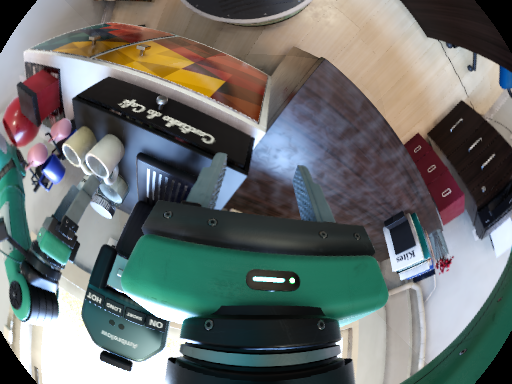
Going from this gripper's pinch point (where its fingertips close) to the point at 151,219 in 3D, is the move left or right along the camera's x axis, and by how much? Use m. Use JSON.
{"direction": "left", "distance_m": 0.050}

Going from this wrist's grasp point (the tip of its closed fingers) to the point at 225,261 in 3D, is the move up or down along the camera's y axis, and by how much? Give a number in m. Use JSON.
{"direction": "down", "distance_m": 0.047}

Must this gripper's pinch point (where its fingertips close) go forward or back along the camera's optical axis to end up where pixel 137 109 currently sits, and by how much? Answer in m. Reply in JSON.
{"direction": "forward", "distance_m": 0.033}

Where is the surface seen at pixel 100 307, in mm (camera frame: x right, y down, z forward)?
(-171, 127, 107)

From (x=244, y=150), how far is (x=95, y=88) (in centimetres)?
29.1

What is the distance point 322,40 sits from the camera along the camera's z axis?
0.600 meters

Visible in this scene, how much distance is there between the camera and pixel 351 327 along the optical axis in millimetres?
660

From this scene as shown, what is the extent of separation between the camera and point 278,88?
0.471 metres

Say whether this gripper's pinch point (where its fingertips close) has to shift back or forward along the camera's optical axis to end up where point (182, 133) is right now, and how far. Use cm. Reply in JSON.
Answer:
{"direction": "forward", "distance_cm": 5.4}

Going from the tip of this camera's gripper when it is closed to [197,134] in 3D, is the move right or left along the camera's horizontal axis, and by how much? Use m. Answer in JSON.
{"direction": "left", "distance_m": 0.088}

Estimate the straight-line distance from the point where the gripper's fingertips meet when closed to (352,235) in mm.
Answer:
106

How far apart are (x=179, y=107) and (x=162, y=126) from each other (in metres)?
0.061

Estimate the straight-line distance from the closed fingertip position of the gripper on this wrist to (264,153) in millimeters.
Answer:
270

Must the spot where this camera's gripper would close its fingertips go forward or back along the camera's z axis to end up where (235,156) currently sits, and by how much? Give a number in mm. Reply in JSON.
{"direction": "forward", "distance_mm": 83}

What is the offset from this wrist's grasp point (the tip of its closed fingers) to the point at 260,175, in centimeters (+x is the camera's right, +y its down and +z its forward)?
(0.8, -2.3, 31.9)

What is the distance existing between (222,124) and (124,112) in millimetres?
160

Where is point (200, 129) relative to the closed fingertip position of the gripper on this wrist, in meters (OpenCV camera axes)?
(-0.087, -0.070, 0.077)

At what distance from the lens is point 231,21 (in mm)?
415

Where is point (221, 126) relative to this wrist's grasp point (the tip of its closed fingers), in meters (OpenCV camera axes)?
(-0.061, -0.084, 0.106)

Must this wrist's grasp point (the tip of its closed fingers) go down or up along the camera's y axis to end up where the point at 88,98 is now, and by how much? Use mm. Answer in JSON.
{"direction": "up", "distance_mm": 124}
